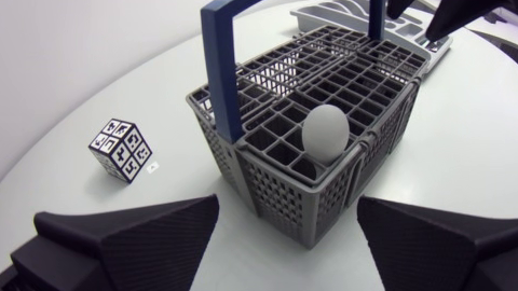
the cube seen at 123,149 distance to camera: 265mm.
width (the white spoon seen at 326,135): 27mm.
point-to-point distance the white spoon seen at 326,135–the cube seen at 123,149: 269mm.
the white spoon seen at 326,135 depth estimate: 133mm.
